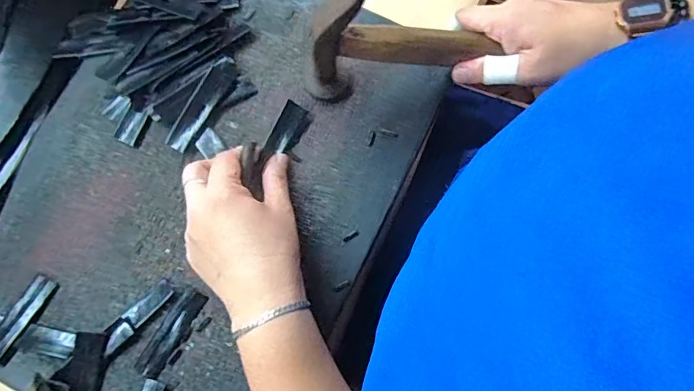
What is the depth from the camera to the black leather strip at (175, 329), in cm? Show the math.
Edges: (198, 291), (145, 377)
Actual size parallel to the image plane ≈ 7.7 cm
Apparent size = √((198 - 145)² + (377 - 291)²) = 101 px
Focal length ≈ 450 px
Distance = focal length × actual size / apparent size = 450 × 7.7 / 101 = 34.3 cm
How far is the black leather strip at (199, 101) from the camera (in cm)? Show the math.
Edges: (234, 61), (172, 149)
Actual size parallel to the image plane ≈ 9.0 cm
Apparent size = √((234 - 172)² + (149 - 61)²) = 108 px
Distance = focal length × actual size / apparent size = 450 × 9.0 / 108 = 37.5 cm
